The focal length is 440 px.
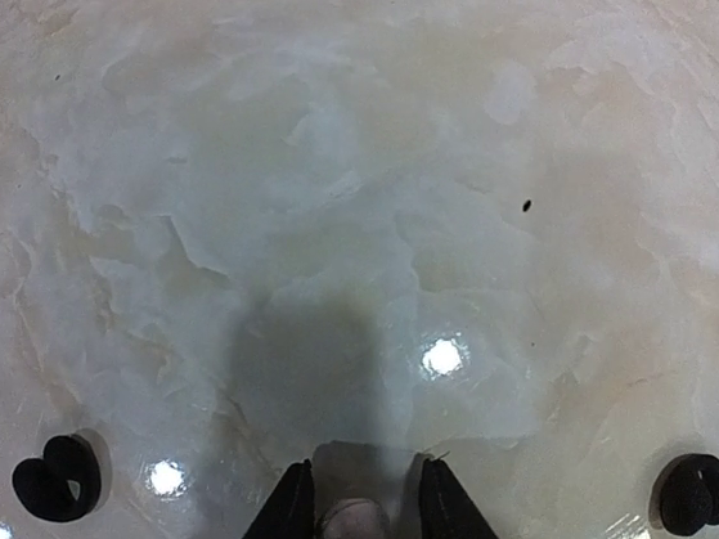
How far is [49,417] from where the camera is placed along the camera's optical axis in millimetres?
103

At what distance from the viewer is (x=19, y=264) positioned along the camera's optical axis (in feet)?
0.375

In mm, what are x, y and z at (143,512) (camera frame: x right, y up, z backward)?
(-58, -66, -97)

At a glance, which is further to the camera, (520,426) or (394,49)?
(394,49)

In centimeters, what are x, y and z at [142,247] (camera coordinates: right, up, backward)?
(-6.1, 0.6, -11.3)

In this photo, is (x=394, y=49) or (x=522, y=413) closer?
(x=522, y=413)

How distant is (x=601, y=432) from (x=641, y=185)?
0.073 meters

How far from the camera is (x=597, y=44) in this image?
12.5 centimetres

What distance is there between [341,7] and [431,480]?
0.467 ft

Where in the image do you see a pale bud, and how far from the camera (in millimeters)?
(354, 524), 89 millimeters

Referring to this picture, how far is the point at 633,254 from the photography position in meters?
0.108

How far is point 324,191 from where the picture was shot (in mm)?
115

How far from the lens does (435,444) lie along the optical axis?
9.9cm

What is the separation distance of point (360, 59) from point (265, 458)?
116 millimetres

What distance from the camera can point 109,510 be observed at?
0.317ft

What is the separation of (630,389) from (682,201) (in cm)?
6.1

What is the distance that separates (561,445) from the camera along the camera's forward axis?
9.8 centimetres
